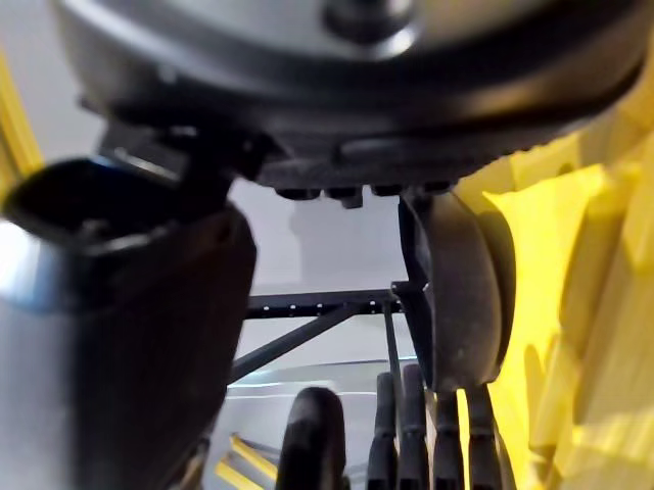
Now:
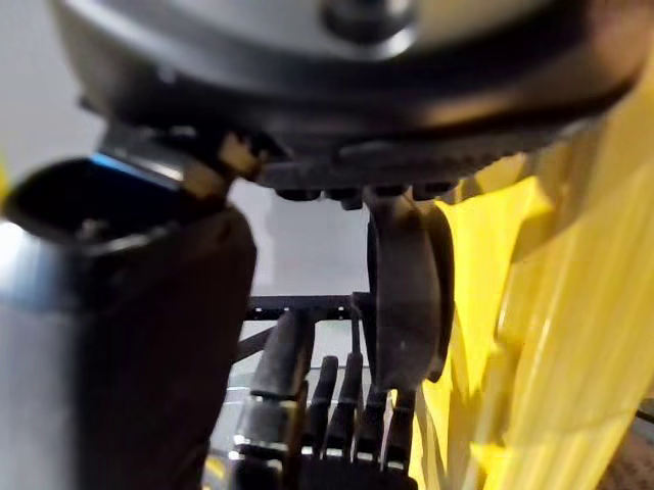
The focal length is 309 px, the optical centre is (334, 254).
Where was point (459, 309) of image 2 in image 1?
[520, 290]
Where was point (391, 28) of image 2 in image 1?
on the gripper
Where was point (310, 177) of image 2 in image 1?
on the gripper
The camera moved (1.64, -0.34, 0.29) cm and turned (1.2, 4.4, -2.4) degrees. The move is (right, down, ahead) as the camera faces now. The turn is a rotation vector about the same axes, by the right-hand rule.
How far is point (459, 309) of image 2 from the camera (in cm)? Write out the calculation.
Same point in image 1: (520, 290)
Lens distortion: small
Corrected for the turn = (520, 290) rotated by (-1.2, -4.4, 2.4) degrees = (488, 302)
Parallax in x = 488 - 459 = 29 px
Pixels from centre = 488 - 334 = 154 px
Depth = (focal length * move right - pixels from centre * move ahead) / parallax = (309 * 1.64 - 154 * 0.29) / 29 = (506.76 - 44.66) / 29 = 462.1 / 29 = 15.9 cm
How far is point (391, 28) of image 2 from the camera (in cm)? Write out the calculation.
Same point in image 1: it moves with the camera, so can't triangulate
Depth by eye: about 4.4 cm
